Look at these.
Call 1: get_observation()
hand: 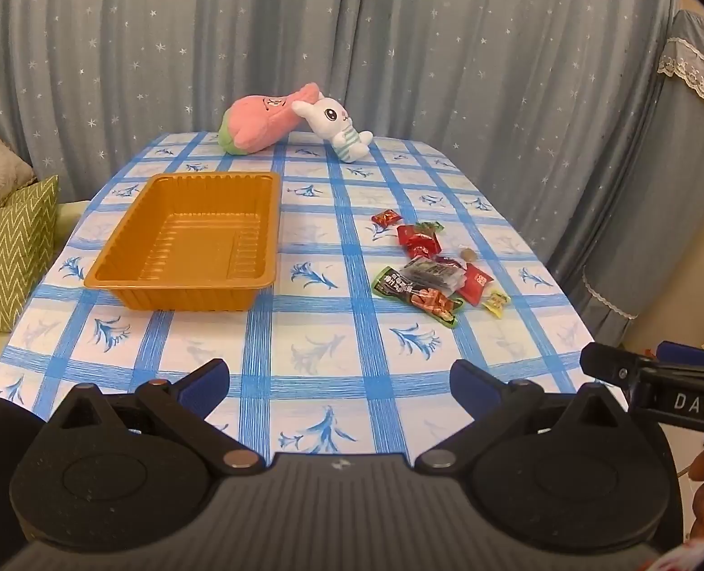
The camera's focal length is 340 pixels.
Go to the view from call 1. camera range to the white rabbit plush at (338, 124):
66 cm
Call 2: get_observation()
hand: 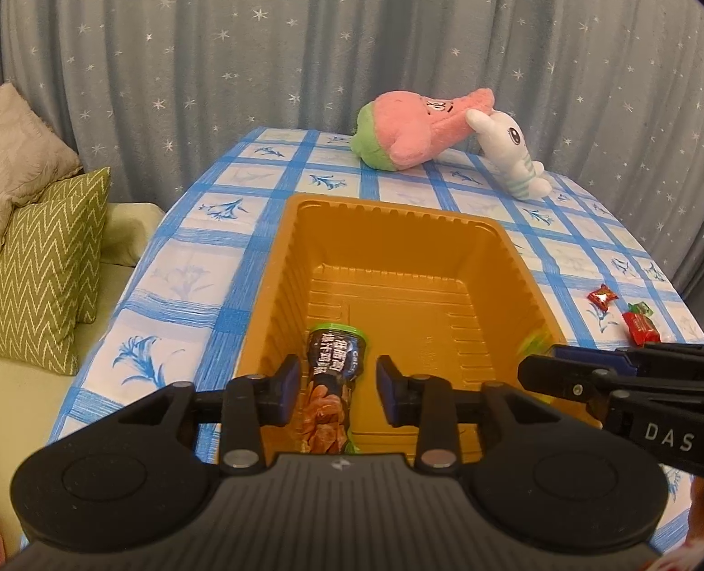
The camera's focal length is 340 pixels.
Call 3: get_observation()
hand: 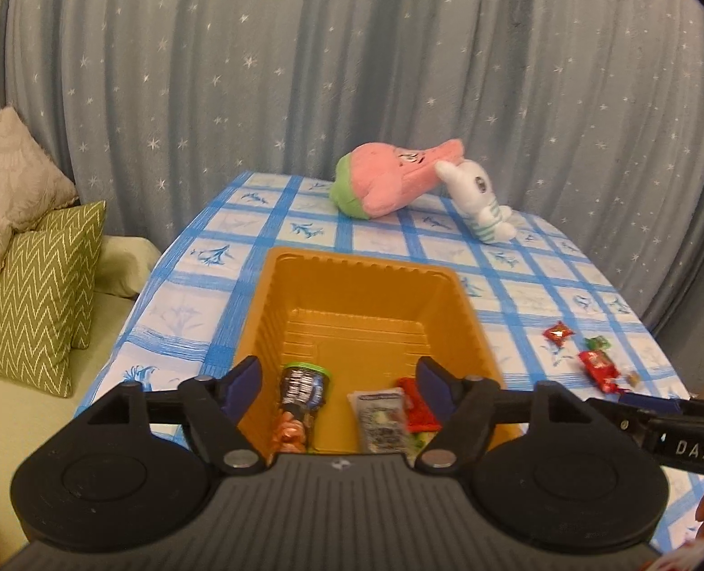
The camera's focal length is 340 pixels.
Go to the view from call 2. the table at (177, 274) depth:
30 cm
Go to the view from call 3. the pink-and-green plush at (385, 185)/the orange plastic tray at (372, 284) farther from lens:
The pink-and-green plush
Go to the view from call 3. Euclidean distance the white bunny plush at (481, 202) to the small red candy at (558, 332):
26 cm
